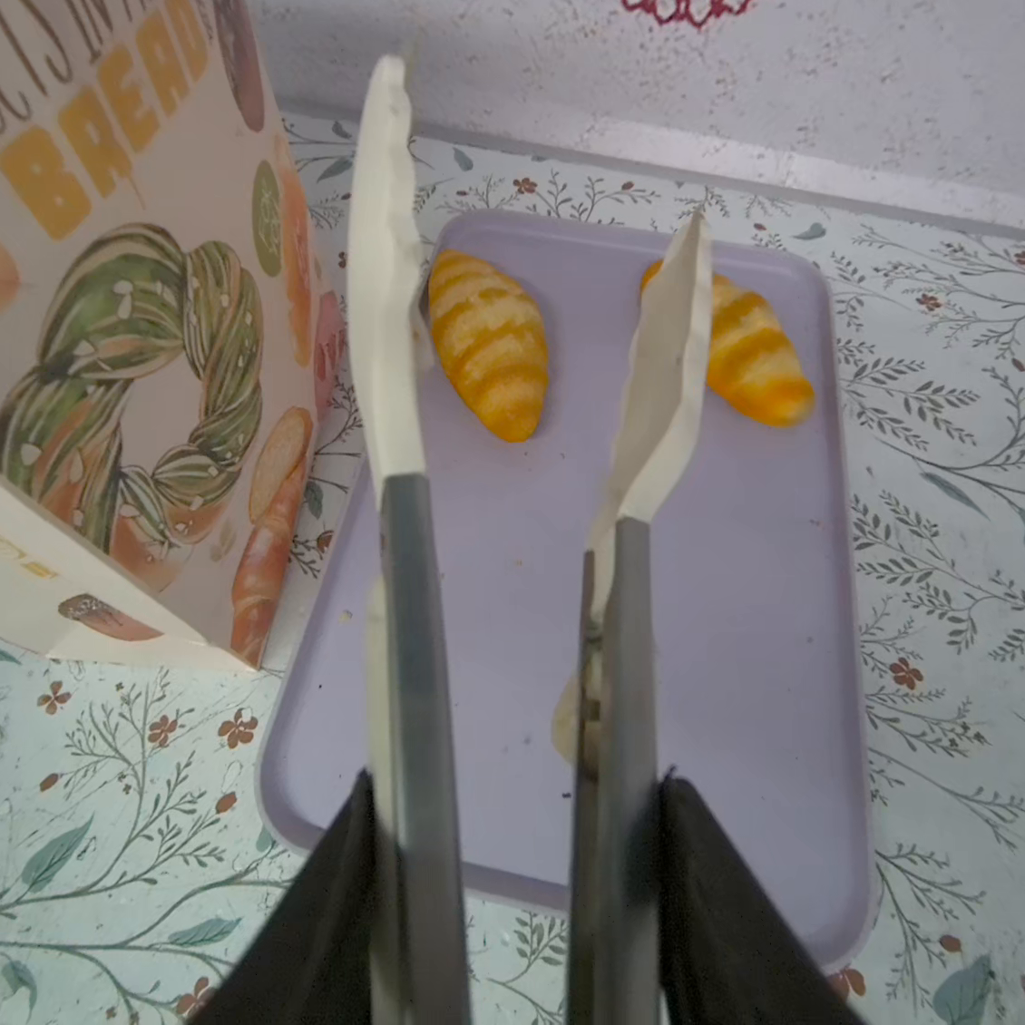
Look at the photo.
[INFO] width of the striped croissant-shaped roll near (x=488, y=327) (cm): 6.3
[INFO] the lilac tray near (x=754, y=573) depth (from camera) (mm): 325
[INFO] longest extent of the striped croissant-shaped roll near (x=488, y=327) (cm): 10.7
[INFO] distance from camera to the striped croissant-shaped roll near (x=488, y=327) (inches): 13.6
